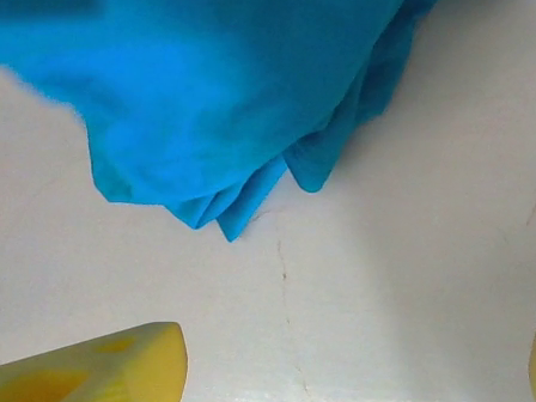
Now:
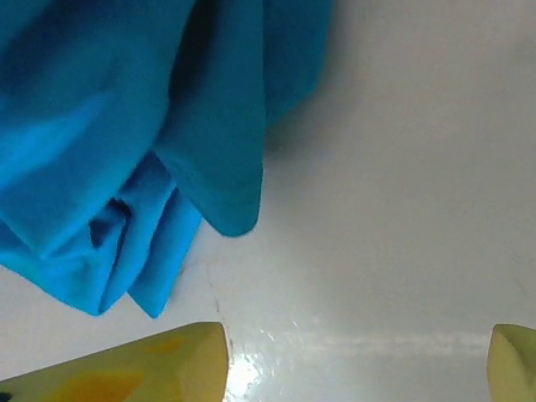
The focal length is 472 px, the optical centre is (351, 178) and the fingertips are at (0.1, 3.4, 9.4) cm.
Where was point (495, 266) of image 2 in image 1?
[486, 219]
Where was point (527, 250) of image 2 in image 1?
[508, 208]
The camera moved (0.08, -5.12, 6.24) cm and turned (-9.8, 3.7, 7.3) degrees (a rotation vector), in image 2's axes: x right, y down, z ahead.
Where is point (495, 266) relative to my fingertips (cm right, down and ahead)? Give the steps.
Match in image 1: (486, 219)
Lens distortion: small
Corrected for the turn = (486, 219) rotated by (9.8, -3.7, -7.3) degrees = (453, 123)
Disparity in y = 123 - 266 = -143 px
Pixels from centre = 123 - 178 = -55 px
Depth = (focal length * move down - pixels from centre * move ahead) / disparity = (472 * (-5.12) - (-55) * 6.24) / (-143) = (-2416.64 - (-343.2)) / (-143) = -2073.44 / (-143) = 14.5 cm
Right of the camera = (x - centre x) * depth / focal length = (495 - 351) * 14.5 / 472 = 4.4 cm
Down from the camera = (y - centre y) * depth / focal length = (266 - 178) * 14.5 / 472 = 2.7 cm
Offset = (right, down, depth) - fingertips = (4.4, 2.7, 14.5) - (0.1, 3.4, 9.4) = (4.3, -0.7, 5.1) cm
Is that point where the fingertips would close? no
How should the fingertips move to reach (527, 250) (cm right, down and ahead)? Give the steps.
Match in image 1: (508, 208)
Lens distortion: small
Corrected for the turn = (508, 208) rotated by (9.8, -3.7, -7.3) degrees = (473, 109)
Disparity in y = 109 - 250 = -141 px
Pixels from centre = 109 - 178 = -69 px
Depth = (focal length * move down - pixels from centre * move ahead) / disparity = (472 * (-5.12) - (-69) * 6.24) / (-141) = (-2416.64 - (-430.56)) / (-141) = -1986.08 / (-141) = 14.1 cm
Right of the camera = (x - centre x) * depth / focal length = (527 - 351) * 14.1 / 472 = 5.3 cm
Down from the camera = (y - centre y) * depth / focal length = (250 - 178) * 14.1 / 472 = 2.2 cm
Offset = (right, down, depth) - fingertips = (5.3, 2.2, 14.1) - (0.1, 3.4, 9.4) = (5.2, -1.2, 4.7) cm
Is that point where the fingertips would close? no
